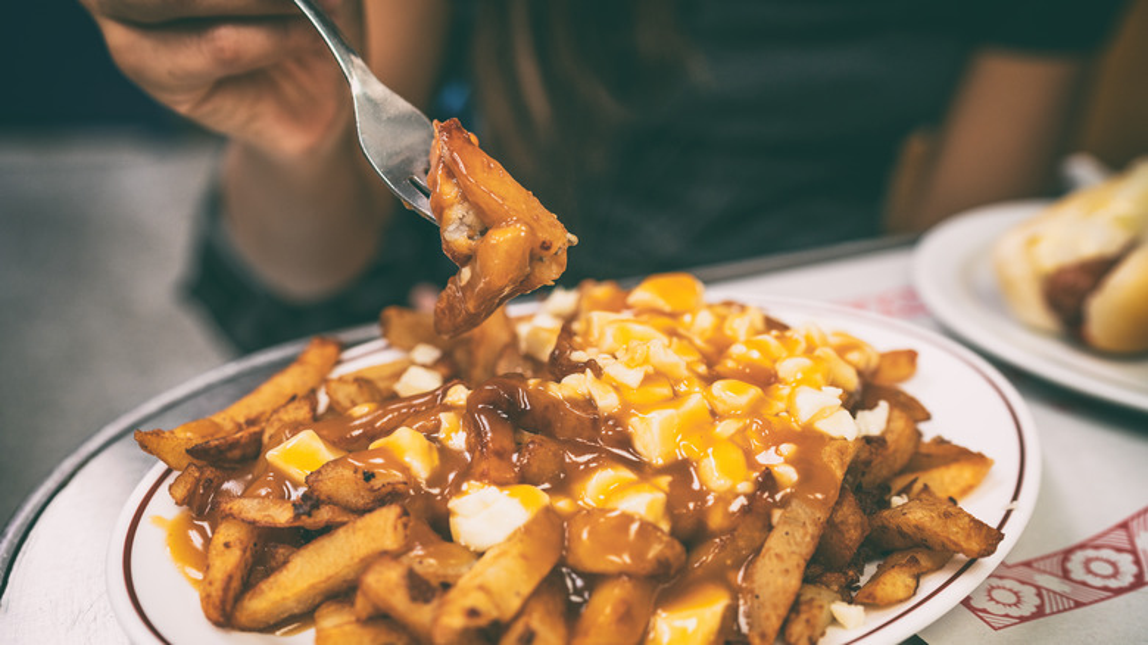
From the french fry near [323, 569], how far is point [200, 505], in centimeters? 5.9
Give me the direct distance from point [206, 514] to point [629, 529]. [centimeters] 13.1
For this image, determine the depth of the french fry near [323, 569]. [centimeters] 24.6
